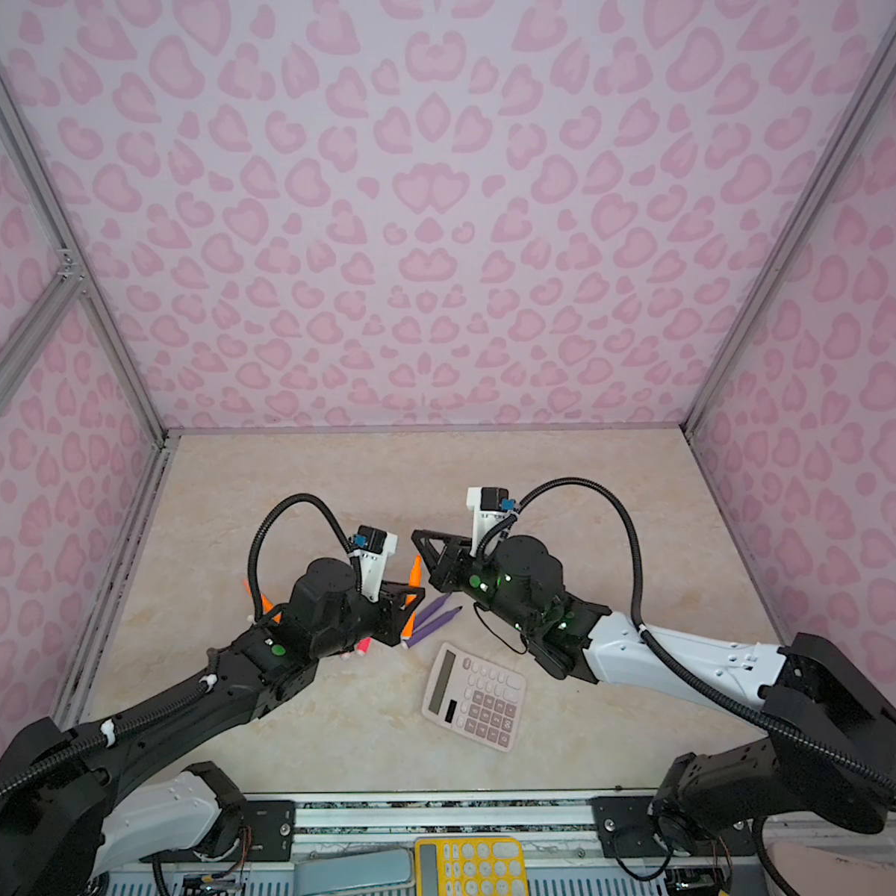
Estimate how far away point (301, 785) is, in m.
0.797
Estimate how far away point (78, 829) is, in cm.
40.1
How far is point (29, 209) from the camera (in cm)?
85.2
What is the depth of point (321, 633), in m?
0.621
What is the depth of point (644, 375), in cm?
116.6
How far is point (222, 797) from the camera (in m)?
0.645
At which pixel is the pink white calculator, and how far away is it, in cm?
(478, 698), 84.3 cm
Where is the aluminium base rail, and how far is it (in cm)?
(269, 835), 74.0 cm
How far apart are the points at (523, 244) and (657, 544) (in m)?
0.598
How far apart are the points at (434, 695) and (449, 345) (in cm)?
65.0
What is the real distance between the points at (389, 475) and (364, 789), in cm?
58.0
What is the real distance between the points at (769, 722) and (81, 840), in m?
0.522
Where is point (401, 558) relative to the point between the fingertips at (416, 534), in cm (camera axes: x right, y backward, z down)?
-2.2, 6.9, 2.4
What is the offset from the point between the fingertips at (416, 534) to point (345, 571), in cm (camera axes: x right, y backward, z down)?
-8.7, 15.1, 2.6
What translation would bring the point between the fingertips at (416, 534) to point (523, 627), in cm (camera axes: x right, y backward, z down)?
12.2, 13.2, 9.6
